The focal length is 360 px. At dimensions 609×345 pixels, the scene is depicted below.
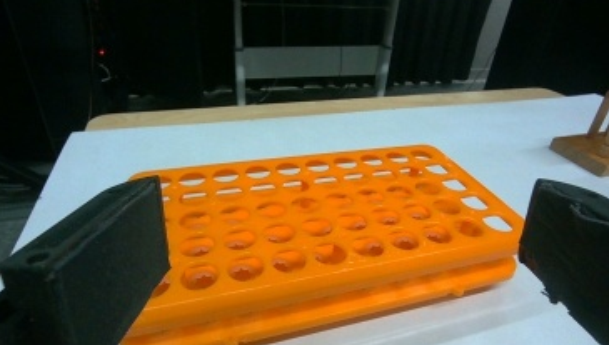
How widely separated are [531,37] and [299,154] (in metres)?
1.358

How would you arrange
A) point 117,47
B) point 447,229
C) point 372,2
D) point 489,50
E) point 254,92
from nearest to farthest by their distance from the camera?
point 447,229 → point 117,47 → point 372,2 → point 254,92 → point 489,50

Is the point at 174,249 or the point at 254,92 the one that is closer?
the point at 174,249

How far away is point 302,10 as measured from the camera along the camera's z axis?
1.964 m

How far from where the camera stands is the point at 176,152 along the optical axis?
376 mm

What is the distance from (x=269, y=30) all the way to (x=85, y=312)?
2.048 meters

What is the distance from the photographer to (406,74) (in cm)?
250.9

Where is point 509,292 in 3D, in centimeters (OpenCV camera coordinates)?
(13.8, 8.1, 23.9)

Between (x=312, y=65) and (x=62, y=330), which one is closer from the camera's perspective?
(x=62, y=330)

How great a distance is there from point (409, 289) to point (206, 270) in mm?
116

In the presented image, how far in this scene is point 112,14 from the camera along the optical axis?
1760mm

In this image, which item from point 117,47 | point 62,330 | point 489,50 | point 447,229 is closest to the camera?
point 62,330

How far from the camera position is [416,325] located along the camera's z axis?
0.214m

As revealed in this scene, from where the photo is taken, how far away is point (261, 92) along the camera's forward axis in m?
2.254

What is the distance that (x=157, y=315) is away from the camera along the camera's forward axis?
163 millimetres

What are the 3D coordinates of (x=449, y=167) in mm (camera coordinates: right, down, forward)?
(113, -4, 281)

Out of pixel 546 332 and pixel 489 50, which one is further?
pixel 489 50

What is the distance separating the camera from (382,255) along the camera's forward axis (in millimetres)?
196

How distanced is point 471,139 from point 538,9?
1185 millimetres

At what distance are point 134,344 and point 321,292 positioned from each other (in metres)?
0.093

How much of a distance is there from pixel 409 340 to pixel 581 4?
4.699 ft

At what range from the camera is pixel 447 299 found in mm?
232

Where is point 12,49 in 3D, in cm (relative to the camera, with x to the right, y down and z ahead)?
(-90.8, -38.4, 113.5)
